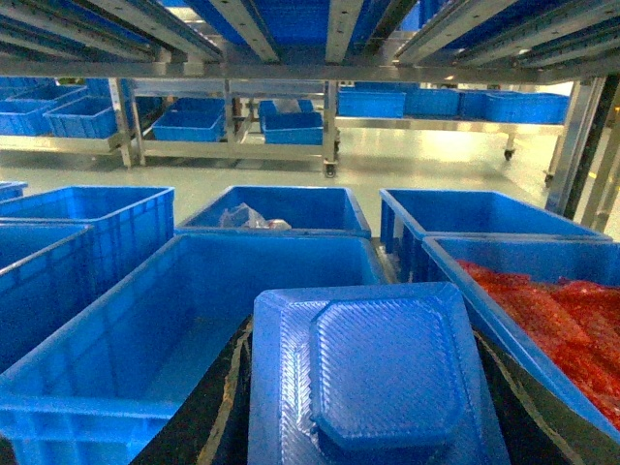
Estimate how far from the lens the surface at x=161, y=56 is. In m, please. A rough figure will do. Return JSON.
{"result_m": 0.93}
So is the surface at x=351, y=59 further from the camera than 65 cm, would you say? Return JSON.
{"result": true}
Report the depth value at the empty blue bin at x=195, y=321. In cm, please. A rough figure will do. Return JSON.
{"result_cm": 68}
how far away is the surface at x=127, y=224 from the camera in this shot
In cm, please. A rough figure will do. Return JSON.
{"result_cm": 85}
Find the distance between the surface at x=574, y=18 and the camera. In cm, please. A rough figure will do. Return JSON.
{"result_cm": 51}
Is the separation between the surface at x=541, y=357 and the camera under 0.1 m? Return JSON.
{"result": false}
